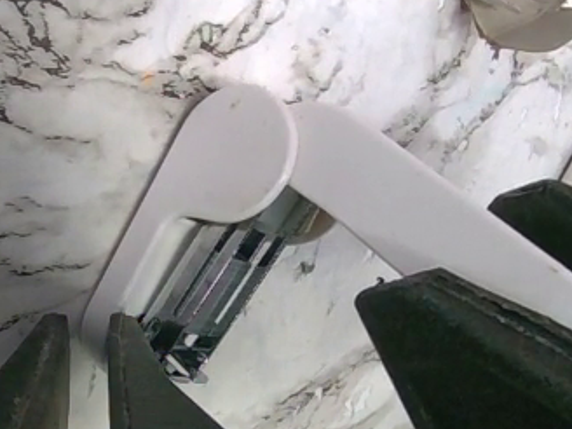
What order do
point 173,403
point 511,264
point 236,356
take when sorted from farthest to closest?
point 236,356 > point 511,264 > point 173,403

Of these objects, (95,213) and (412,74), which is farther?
(412,74)

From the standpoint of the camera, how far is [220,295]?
167 millimetres

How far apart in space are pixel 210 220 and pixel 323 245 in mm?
69

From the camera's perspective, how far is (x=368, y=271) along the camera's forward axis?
0.756 feet

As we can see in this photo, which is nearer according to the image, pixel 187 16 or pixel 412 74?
pixel 187 16

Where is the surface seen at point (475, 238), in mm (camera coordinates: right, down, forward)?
(29, 4, 127)

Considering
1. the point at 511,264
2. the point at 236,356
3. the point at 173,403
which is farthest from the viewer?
the point at 236,356

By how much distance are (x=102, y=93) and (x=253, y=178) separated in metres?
0.031

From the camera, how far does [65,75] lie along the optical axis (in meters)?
0.122

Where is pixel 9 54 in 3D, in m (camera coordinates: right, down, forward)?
(-0.043, -0.025, 0.113)

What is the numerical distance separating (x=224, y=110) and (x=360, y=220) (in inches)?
1.31

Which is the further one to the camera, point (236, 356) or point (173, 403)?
point (236, 356)

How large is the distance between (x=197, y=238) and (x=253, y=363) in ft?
0.211

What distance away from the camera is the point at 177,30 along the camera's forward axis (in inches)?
5.38

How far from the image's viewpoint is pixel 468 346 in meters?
0.113

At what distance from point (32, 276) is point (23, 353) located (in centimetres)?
2.7

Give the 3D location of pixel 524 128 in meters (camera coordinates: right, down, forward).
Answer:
(0.075, -0.028, 0.266)

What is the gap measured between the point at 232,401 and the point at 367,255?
0.057 m

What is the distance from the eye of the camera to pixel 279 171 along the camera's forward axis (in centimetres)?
13.4

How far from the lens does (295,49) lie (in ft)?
0.537

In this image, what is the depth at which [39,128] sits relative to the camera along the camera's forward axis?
0.402 ft

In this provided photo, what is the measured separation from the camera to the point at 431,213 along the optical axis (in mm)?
130
